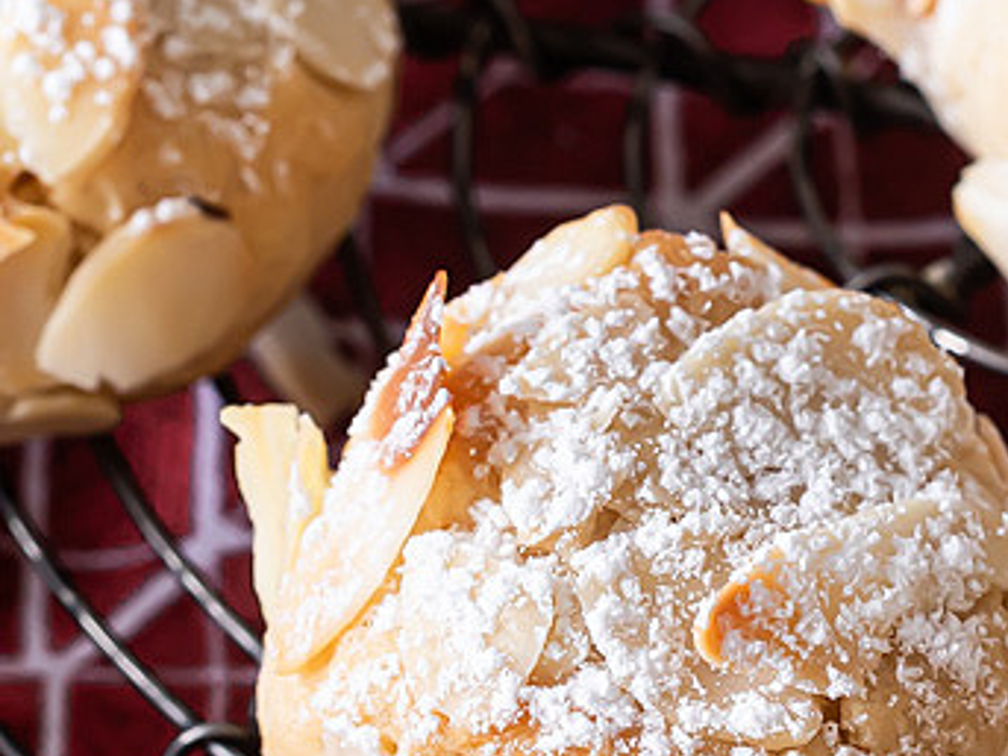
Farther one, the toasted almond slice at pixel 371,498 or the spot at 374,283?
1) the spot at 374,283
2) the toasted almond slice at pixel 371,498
1
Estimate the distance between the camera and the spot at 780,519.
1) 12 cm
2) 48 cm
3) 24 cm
3
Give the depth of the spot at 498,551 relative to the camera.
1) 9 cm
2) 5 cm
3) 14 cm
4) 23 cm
4
